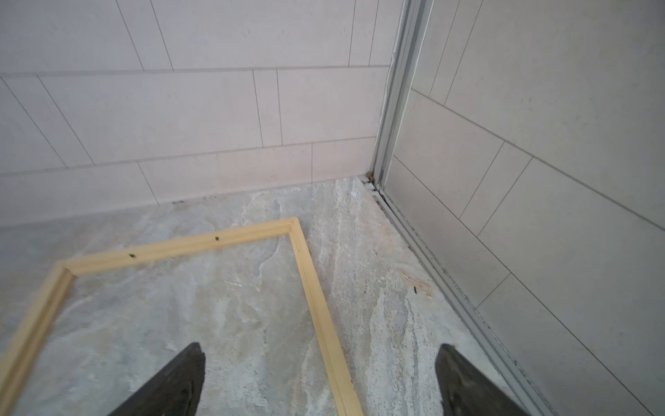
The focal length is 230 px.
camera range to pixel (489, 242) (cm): 31
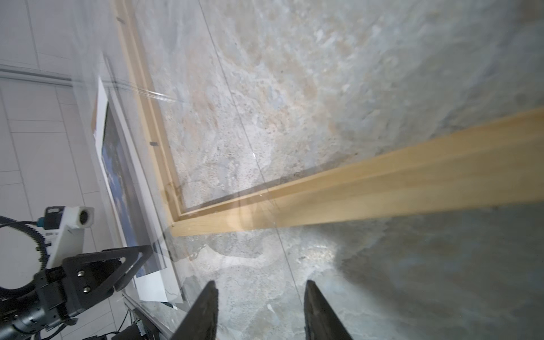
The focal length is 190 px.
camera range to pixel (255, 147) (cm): 13
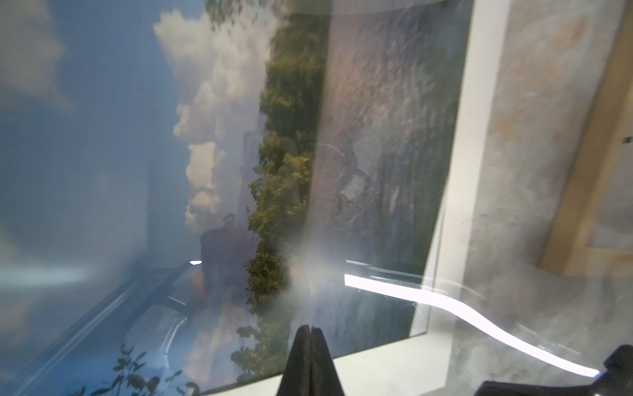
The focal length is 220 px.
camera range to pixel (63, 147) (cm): 8
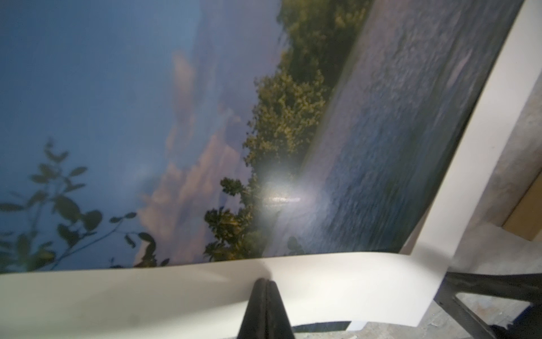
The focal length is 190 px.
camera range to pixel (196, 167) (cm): 6
